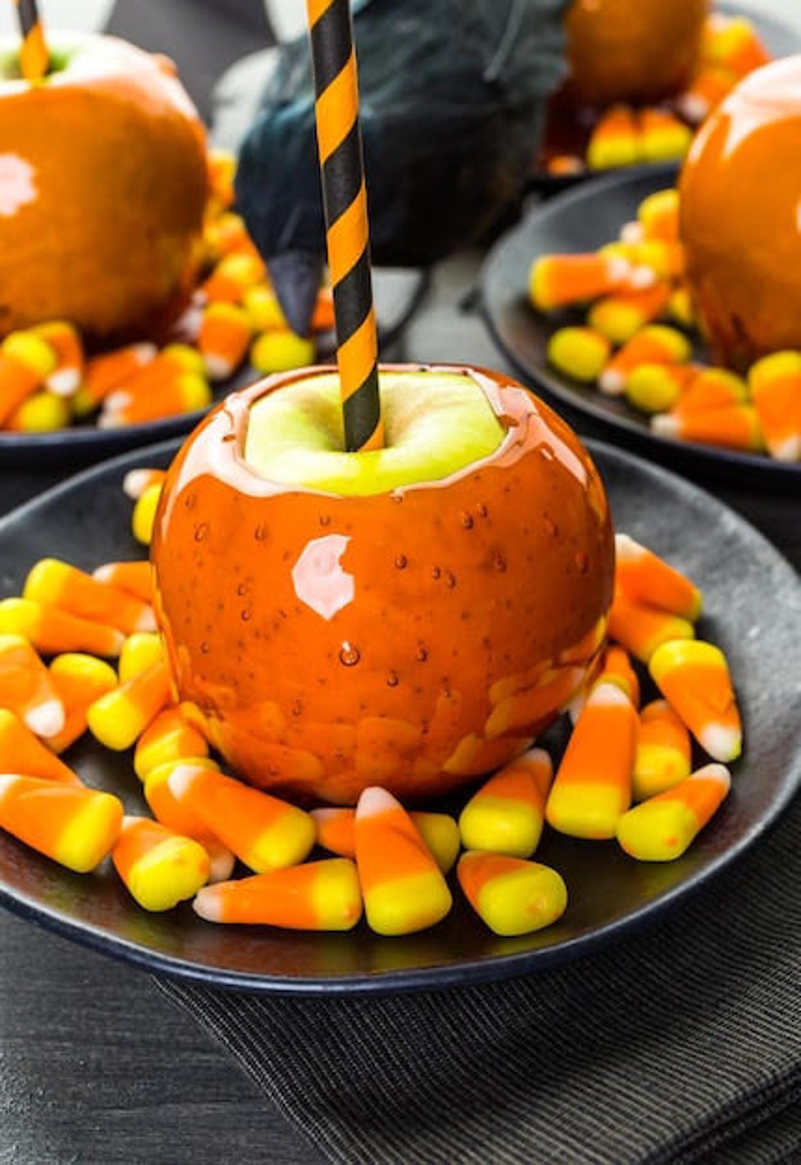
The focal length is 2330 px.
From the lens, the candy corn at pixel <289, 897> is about 0.34 meters away.
